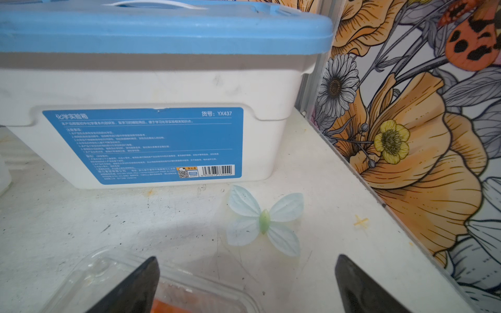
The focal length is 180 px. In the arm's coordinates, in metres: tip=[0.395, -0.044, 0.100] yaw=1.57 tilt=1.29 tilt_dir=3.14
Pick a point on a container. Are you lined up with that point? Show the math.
Container: at (150, 92)
Where the gripper would land, going straight down: (244, 306)
Error right in the picture ≈ -0.086 m
Error up in the picture ≈ 0.115 m
Picture right, in the arm's axes = (cos(yaw), sin(yaw)) = (cos(1.57), sin(1.57)) = (0.001, 1.000)
Picture up, in the arm's axes = (-sin(yaw), cos(yaw)) = (-1.000, 0.001)
Move = error right × picture right + error up × picture up = -0.086 × (0.001, 1.000) + 0.115 × (-1.000, 0.001) = (-0.115, -0.086) m
Goal = tip + move = (0.395, -0.044) + (-0.115, -0.086) = (0.280, -0.130) m
Length of the move = √((-0.115)² + (-0.086)²) = 0.144 m
Lined up (within 0.02 m)? 0.144 ≥ 0.02, so no
